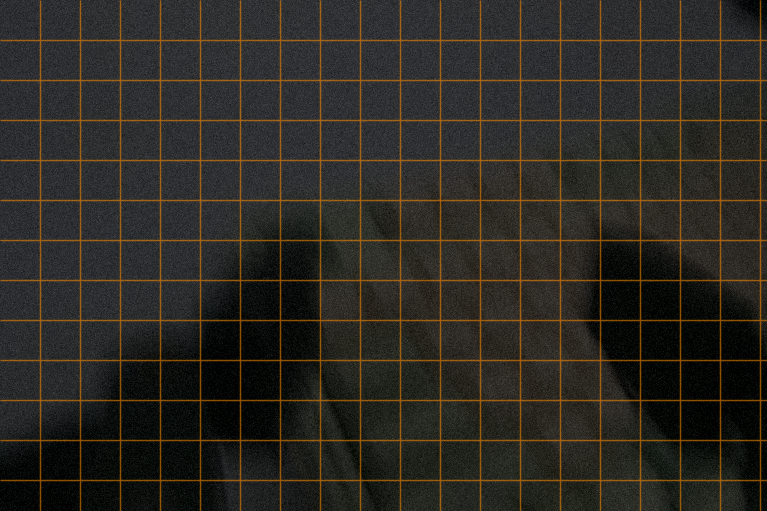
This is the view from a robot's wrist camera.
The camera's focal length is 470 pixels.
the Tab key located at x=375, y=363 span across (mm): 16
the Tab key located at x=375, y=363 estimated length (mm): 26
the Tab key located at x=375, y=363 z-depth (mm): 125
